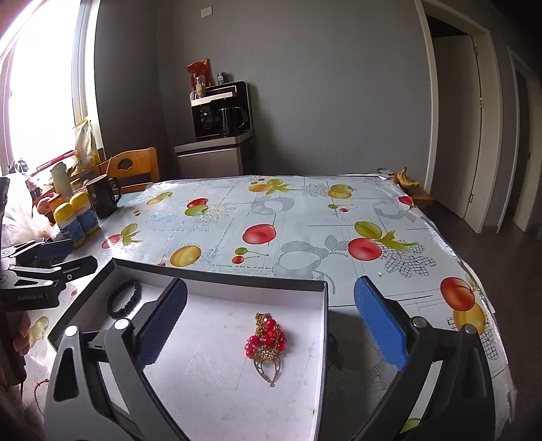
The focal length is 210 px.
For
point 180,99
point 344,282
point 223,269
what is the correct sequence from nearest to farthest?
point 344,282
point 223,269
point 180,99

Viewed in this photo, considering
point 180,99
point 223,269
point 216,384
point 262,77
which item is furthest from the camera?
point 180,99

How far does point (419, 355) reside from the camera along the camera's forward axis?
4.5cm

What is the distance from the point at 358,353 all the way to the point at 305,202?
319 mm

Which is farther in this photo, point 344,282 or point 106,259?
point 106,259

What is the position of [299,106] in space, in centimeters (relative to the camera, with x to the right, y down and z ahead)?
(19.3, -72.9, 115.6)

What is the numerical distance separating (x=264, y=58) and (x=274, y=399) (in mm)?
1483

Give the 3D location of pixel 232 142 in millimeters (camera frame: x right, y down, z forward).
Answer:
(-187, -412, 1018)

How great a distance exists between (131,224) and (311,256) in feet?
1.355

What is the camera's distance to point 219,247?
31.6cm

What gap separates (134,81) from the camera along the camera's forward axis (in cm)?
92.7

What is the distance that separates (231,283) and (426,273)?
0.811 ft

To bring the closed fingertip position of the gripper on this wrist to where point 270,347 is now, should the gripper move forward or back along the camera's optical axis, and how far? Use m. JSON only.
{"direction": "forward", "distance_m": 0.031}

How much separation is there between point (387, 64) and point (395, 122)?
411 mm

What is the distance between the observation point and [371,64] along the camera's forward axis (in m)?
0.910

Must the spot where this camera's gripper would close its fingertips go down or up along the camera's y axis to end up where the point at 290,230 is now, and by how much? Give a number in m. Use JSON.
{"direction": "up", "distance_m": 0.024}

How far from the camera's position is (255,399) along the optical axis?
12.2 centimetres

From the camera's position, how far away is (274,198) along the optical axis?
1.484 ft

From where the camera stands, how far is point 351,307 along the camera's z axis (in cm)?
19.6

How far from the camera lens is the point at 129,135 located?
1.019 metres

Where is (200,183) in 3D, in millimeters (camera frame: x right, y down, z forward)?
(-204, -116, 594)

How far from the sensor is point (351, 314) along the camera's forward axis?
0.617ft

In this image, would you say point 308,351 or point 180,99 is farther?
point 180,99

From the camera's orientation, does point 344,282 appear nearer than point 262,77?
Yes

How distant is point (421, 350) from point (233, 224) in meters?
0.348

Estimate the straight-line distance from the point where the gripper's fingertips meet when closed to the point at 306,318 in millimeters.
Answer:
92

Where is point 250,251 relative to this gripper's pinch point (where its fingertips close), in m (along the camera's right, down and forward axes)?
(-0.027, 0.005, 0.172)
